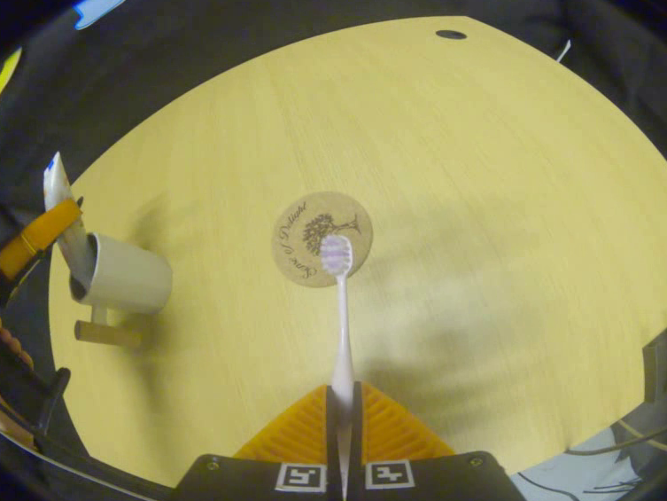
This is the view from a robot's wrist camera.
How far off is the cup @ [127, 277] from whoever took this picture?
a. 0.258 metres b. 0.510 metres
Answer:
a
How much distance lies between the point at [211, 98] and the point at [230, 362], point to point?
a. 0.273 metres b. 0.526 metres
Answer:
b
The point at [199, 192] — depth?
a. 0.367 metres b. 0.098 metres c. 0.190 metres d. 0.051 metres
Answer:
a
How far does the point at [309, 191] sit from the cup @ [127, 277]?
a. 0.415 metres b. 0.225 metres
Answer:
b
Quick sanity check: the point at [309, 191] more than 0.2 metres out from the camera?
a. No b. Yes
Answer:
b
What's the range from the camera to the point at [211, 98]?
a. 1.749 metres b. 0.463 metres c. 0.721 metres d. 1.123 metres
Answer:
b
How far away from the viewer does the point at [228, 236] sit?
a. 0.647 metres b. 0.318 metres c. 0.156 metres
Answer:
b
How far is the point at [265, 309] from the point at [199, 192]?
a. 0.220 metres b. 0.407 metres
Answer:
a
